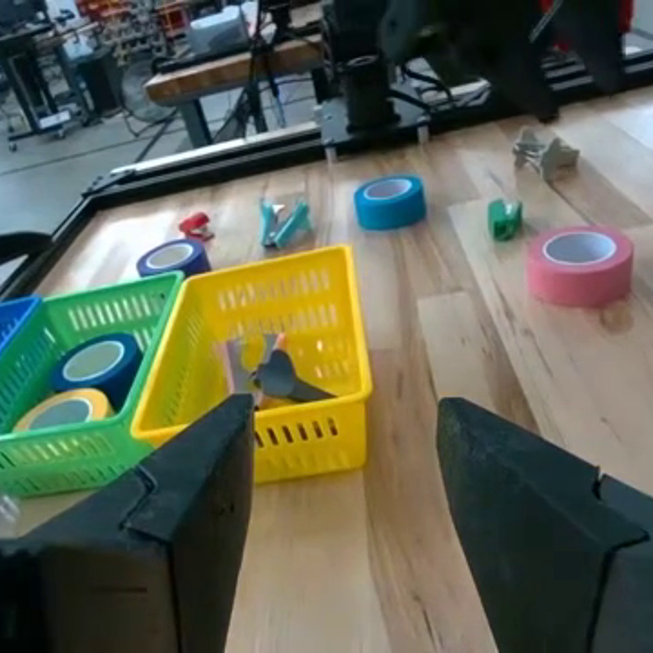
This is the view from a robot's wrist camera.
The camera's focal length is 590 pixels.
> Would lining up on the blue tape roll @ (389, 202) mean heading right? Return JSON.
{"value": true}
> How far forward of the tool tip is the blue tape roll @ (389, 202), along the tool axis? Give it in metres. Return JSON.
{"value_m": 0.419}
